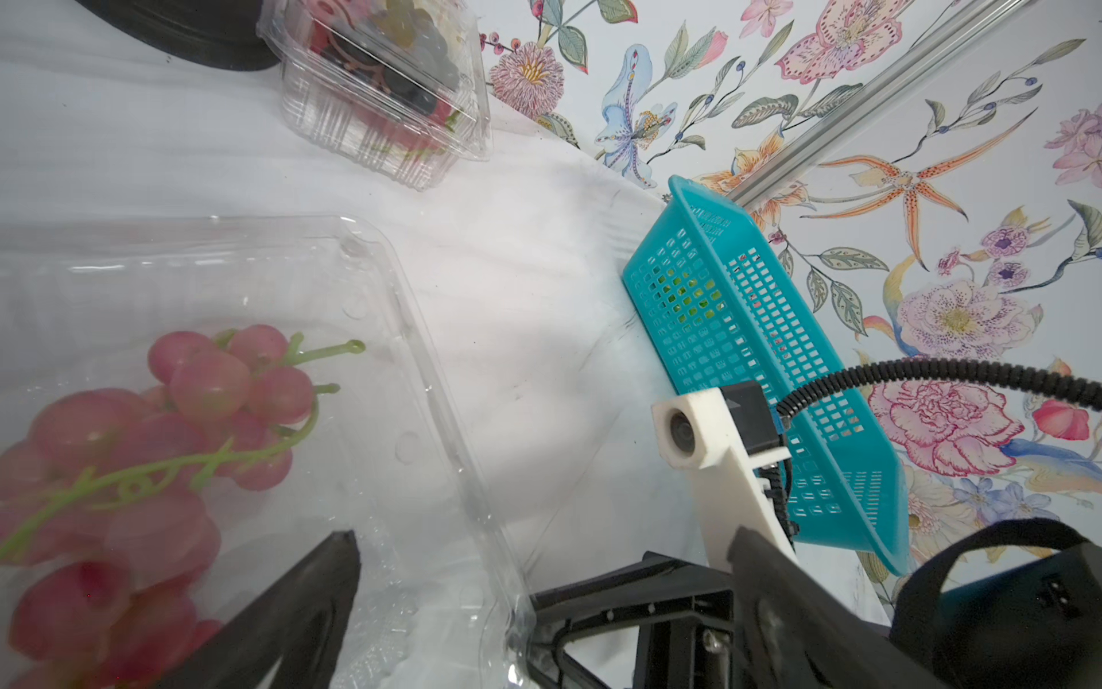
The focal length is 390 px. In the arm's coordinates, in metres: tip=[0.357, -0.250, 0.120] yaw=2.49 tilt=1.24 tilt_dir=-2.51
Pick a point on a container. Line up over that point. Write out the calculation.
Container: at (97, 285)
Spot straight below the gripper: (380, 598)
Offset right in the image ≈ -0.135 m
Offset up in the image ≈ 0.087 m
Image right, in the arm's axes = (cos(yaw), sin(yaw)) = (cos(2.49), sin(2.49)) = (-0.795, 0.606)
Image up, in the arm's axes = (-sin(yaw), cos(yaw)) = (-0.606, -0.795)
Move = offset right * image right + offset up * image up = -0.135 * (-0.795, 0.606) + 0.087 * (-0.606, -0.795) = (0.055, -0.151) m
Goal = tip + move = (0.357, -0.250) + (0.055, -0.151) = (0.412, -0.401) m
Length of the move = sqrt(0.055^2 + (-0.151)^2) = 0.161 m
Lined up before the move (within 0.02 m)? 0.161 >= 0.02, so no
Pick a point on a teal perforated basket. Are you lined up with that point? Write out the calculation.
Teal perforated basket: at (732, 328)
Spot straight below the gripper: (380, 598)
Offset right in the image ≈ 0.224 m
Offset up in the image ≈ 0.194 m
Image right, in the arm's axes = (cos(yaw), sin(yaw)) = (cos(2.49), sin(2.49)) = (-0.795, 0.606)
Image up, in the arm's axes = (-sin(yaw), cos(yaw)) = (-0.606, -0.795)
Move = offset right * image right + offset up * image up = 0.224 * (-0.795, 0.606) + 0.194 * (-0.606, -0.795) = (-0.296, -0.018) m
Goal = tip + move = (0.357, -0.250) + (-0.296, -0.018) = (0.061, -0.268) m
Length of the move = sqrt((-0.296)^2 + (-0.018)^2) = 0.297 m
Lined up (within 0.02 m)? 0.297 >= 0.02, so no
